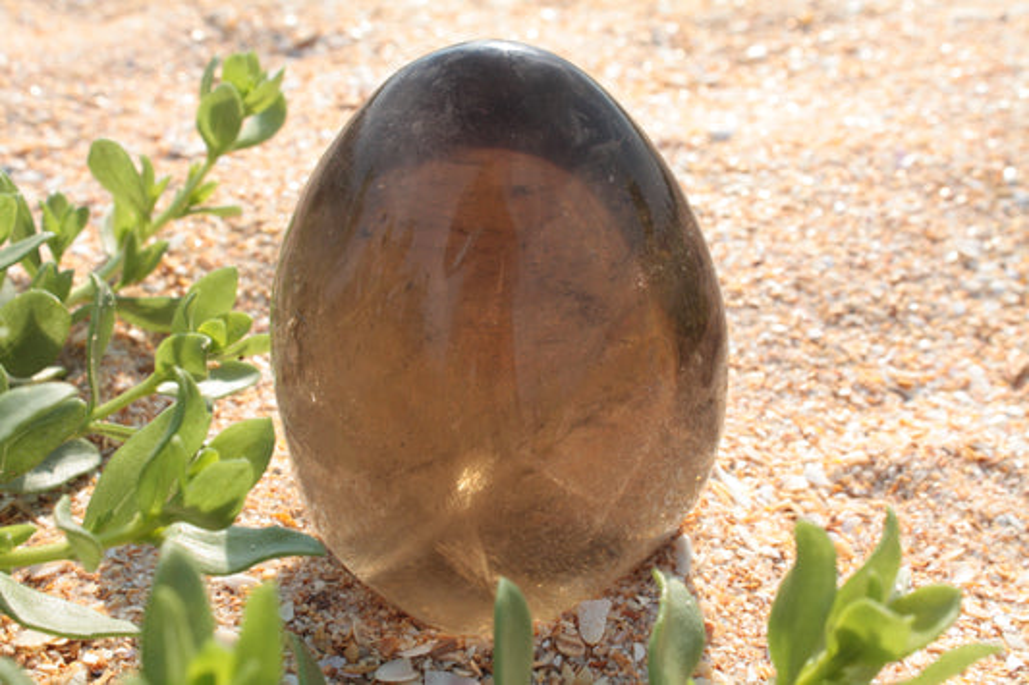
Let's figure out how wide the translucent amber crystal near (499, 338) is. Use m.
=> 0.053m
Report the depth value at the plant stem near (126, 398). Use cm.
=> 23.7cm
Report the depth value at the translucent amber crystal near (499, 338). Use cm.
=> 21.1cm
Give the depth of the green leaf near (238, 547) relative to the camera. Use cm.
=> 20.9cm
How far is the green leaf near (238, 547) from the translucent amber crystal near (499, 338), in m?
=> 0.038m
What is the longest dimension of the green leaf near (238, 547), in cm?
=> 1.8cm
